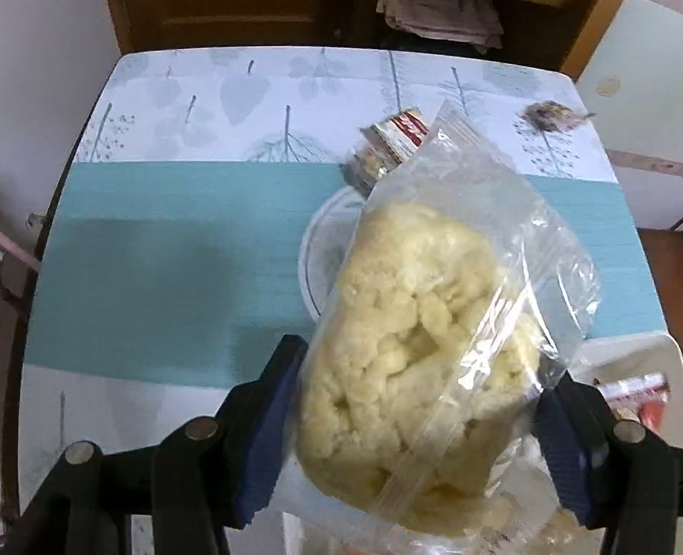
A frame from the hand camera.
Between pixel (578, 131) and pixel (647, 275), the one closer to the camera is pixel (647, 275).
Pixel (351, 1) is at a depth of 1.18 m.
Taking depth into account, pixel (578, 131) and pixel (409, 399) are 0.54 m apart.
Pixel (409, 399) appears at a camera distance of 0.09 m.
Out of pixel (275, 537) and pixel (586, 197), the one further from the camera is pixel (586, 197).
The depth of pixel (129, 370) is 0.34 m.
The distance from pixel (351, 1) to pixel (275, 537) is 1.39 m.
